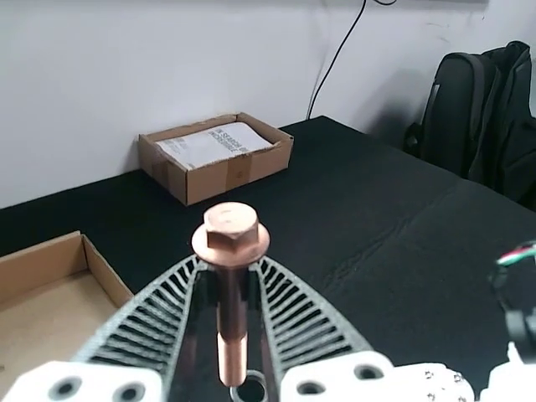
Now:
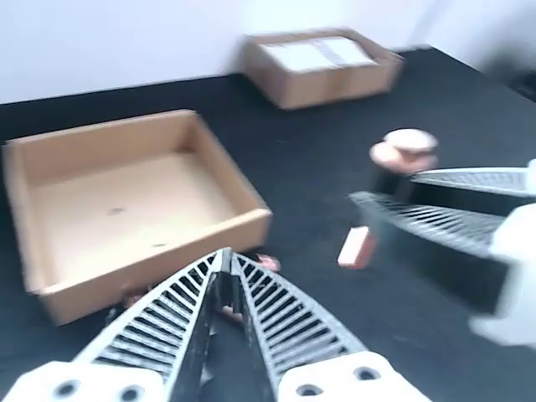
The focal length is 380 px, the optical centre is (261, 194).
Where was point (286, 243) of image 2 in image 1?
hidden
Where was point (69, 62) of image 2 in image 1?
out of view
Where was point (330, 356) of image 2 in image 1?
on the gripper
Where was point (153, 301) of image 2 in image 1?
on the gripper
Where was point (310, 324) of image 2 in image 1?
on the gripper
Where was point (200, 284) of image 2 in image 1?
on the gripper
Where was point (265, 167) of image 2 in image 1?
hidden
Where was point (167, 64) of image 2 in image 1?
[54, 174]
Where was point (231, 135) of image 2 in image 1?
[132, 244]
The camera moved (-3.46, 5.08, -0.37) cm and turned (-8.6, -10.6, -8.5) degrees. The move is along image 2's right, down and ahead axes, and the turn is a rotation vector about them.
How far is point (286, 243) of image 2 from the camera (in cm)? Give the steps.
Same point in image 1: hidden, so can't triangulate
Depth ≈ 39.7 cm
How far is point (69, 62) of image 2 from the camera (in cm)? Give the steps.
Same point in image 1: out of view, so can't triangulate
Depth ≈ 51.8 cm
